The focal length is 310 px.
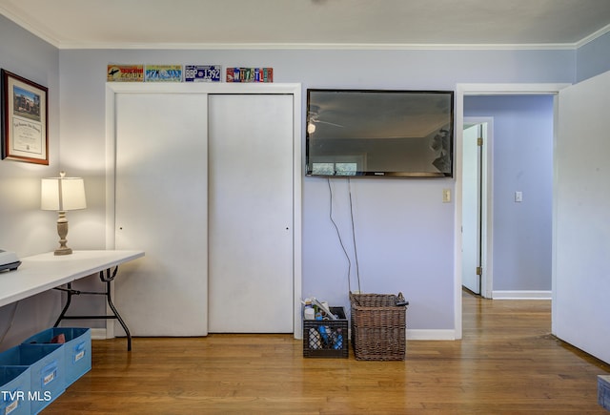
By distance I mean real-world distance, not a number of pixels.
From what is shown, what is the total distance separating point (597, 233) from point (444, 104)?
1408 millimetres

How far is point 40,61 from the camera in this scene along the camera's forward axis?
91.5 inches

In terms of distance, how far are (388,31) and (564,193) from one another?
1859 millimetres

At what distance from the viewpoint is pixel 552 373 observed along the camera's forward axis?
6.63 ft

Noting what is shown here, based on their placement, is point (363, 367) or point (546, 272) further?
point (546, 272)

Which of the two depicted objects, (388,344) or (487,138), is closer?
(388,344)

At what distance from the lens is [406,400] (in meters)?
1.75

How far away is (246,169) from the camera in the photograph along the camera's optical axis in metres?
2.57

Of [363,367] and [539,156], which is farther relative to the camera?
[539,156]

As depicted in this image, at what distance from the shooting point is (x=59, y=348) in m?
1.77

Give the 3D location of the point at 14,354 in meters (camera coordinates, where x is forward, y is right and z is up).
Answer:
(1.83, -1.71, -0.87)

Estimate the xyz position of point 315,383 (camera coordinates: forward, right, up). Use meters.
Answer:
(1.90, 0.06, -1.08)

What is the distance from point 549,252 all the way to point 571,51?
213 centimetres

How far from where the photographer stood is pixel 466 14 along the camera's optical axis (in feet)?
6.84

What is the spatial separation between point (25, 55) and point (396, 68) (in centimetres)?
274

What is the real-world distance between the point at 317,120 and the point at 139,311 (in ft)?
6.91

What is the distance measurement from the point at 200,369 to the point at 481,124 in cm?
374

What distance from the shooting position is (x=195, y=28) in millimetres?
2266

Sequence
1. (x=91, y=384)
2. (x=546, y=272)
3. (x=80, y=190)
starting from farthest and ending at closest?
1. (x=546, y=272)
2. (x=80, y=190)
3. (x=91, y=384)

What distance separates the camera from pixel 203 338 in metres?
2.52

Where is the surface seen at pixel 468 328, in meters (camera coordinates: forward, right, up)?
(2.72, 1.43, -1.06)

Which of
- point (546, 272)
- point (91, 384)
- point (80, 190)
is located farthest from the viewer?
point (546, 272)

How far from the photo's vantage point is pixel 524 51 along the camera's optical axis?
98.4 inches
